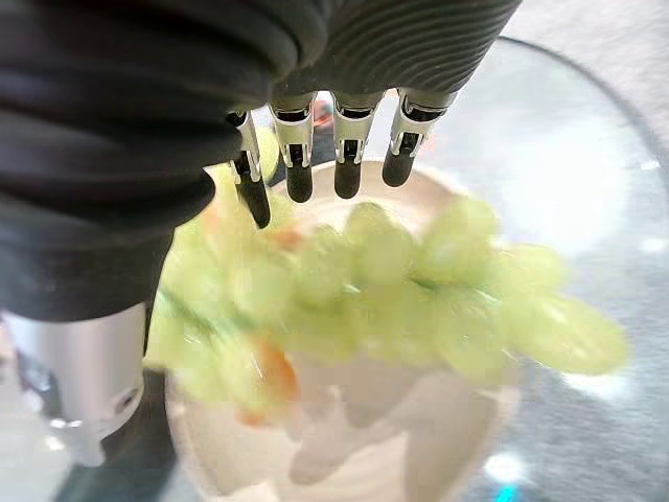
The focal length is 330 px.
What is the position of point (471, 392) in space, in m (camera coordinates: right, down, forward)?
(0.067, 0.055, 0.144)

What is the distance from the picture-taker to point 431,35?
0.070 metres

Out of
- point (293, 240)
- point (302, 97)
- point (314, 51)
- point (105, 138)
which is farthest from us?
point (293, 240)

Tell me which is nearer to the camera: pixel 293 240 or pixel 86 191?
pixel 86 191

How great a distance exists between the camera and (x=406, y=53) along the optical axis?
0.075 metres

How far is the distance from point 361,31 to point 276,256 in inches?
3.38

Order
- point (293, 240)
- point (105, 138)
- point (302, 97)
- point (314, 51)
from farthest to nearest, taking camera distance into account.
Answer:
point (293, 240)
point (302, 97)
point (314, 51)
point (105, 138)

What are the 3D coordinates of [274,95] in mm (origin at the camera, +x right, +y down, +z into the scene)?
(-12, -49, 95)

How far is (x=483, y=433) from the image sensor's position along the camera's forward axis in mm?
136

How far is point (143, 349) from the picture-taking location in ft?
0.237

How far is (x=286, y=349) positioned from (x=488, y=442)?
0.297 ft

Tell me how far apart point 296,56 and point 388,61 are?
0.028 m

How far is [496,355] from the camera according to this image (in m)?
0.124

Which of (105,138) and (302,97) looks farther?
(302,97)

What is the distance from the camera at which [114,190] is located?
50 mm

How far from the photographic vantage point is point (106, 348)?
2.42 inches

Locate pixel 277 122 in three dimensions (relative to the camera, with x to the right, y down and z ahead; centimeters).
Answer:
(-1.5, -5.5, 12.7)

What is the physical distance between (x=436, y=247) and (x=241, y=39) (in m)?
0.097

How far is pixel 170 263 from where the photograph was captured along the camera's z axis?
131 mm

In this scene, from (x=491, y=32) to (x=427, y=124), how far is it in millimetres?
52

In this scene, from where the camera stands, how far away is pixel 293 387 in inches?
6.94

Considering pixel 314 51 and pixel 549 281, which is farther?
pixel 549 281

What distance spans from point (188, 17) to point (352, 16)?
0.121 ft
